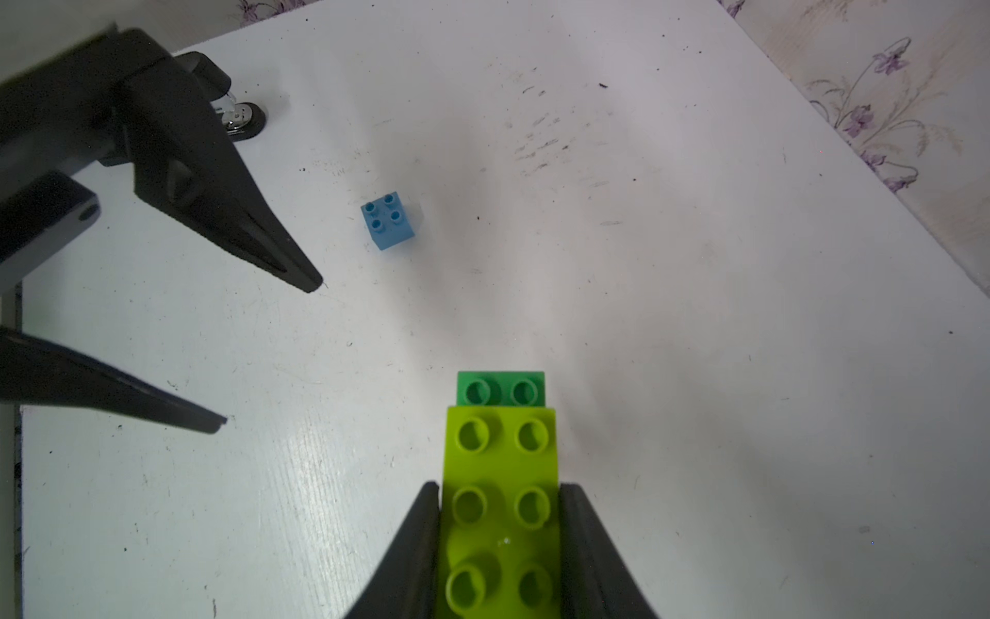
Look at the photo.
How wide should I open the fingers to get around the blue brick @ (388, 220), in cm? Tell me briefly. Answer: The true width of the blue brick @ (388, 220) is 3.0 cm.
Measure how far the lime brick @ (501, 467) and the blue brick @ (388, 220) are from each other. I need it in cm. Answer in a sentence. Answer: The direct distance between the lime brick @ (501, 467) and the blue brick @ (388, 220) works out to 22.0 cm.
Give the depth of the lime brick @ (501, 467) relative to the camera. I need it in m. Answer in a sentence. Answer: Measured from the camera, the lime brick @ (501, 467) is 0.080 m away.
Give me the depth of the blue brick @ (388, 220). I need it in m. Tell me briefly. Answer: The blue brick @ (388, 220) is at a depth of 0.260 m.
